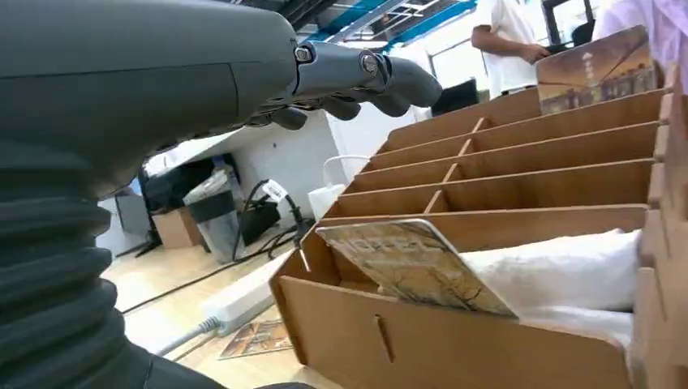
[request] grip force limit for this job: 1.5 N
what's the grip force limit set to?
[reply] 1.5 N
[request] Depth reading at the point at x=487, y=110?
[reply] 24.4cm
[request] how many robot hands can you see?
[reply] there is one robot hand.
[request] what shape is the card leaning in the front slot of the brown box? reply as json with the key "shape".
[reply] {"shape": "rectangle with rounded corners"}
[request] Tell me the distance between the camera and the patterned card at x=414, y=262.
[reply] 11.9cm
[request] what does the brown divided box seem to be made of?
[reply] thin wood or fiberboard
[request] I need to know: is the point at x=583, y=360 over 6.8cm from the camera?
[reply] Yep
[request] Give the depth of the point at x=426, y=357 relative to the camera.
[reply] 15.1cm
